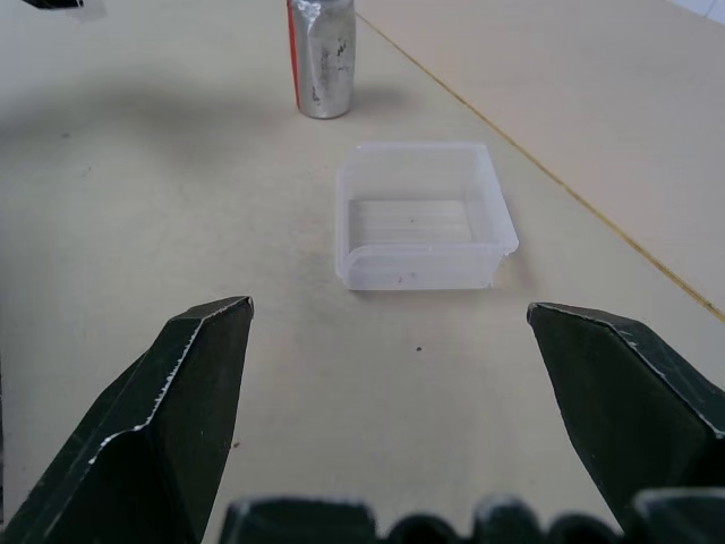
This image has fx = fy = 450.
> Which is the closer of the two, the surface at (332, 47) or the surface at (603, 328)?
the surface at (603, 328)
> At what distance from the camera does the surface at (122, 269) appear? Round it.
10in
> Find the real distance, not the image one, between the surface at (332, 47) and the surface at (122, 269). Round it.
9in
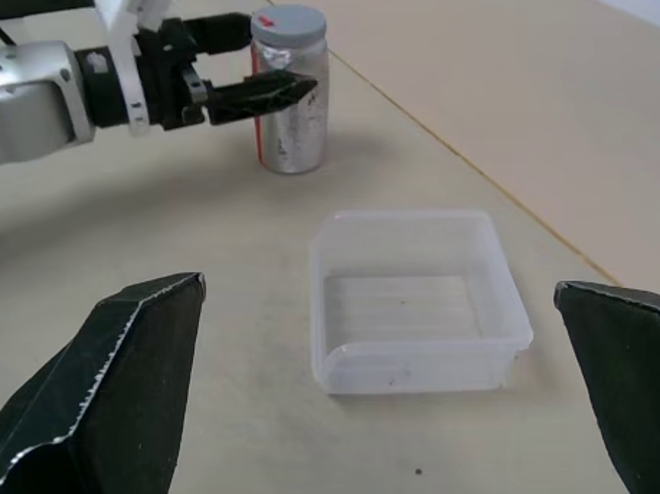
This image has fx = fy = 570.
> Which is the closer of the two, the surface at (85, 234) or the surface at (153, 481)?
the surface at (153, 481)
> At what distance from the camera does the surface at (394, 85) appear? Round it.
20in
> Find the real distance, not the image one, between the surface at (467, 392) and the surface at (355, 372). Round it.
2in
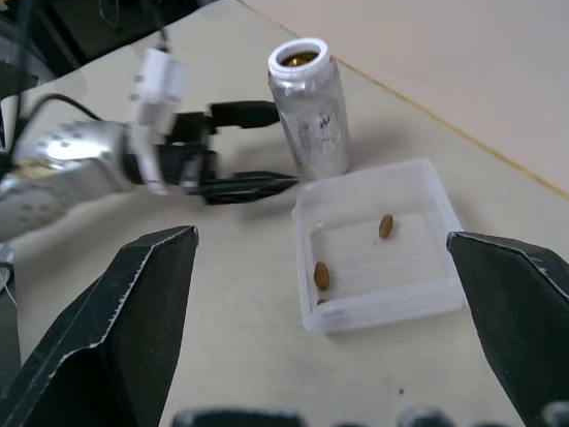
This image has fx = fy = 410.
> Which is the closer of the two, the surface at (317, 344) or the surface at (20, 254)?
the surface at (317, 344)
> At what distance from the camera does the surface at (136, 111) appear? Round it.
12in
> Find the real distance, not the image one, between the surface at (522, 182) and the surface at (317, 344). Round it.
8in
